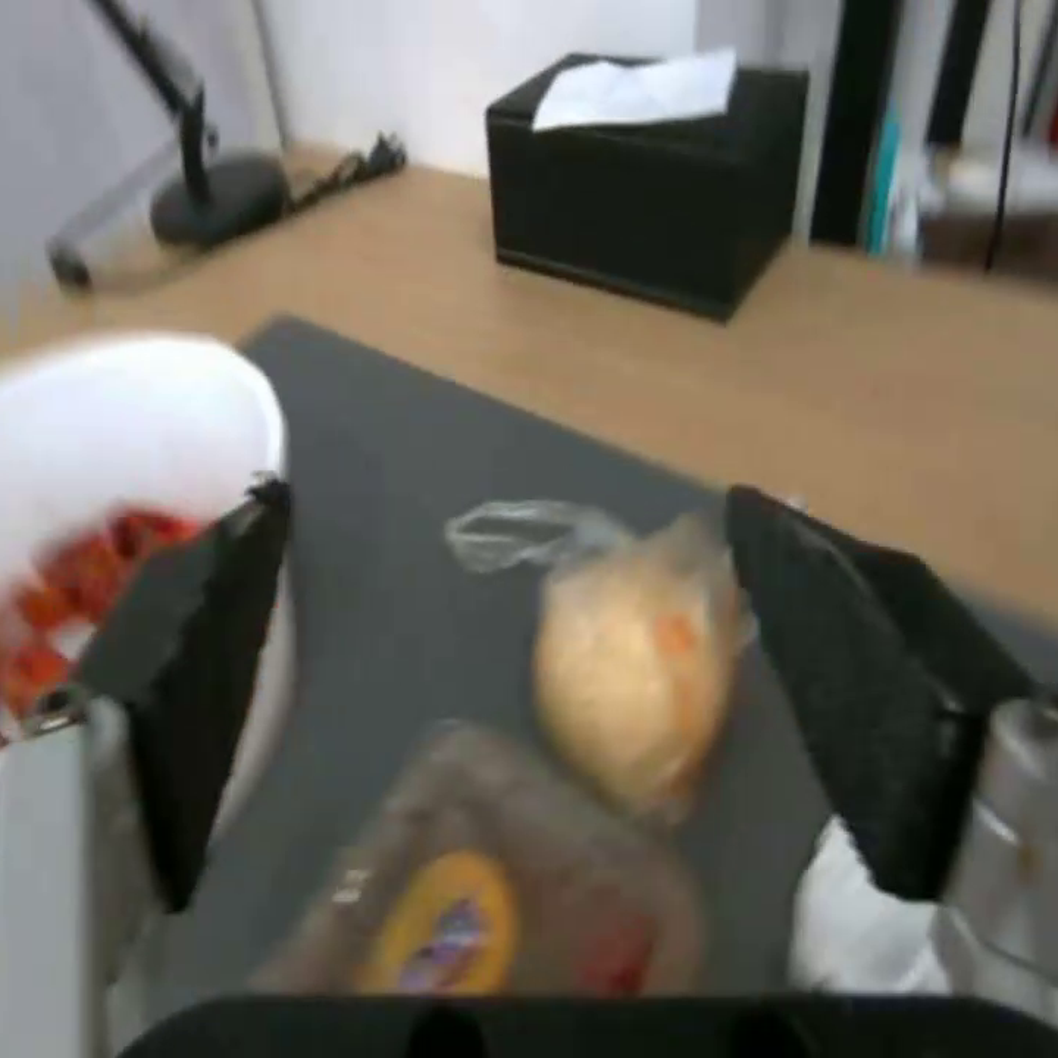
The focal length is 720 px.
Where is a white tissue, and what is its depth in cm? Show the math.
Position in the image: (600, 93)
Edges: (543, 99), (731, 81)
Apparent size = √((731 - 543)² + (99 - 81)²) = 189 px
True size ≈ 13.2 cm
Distance = focal length × true size / apparent size = 720 × 13.2 / 189 = 50.3 cm
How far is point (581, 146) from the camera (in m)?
0.518
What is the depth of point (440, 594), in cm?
36.4
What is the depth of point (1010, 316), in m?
0.430
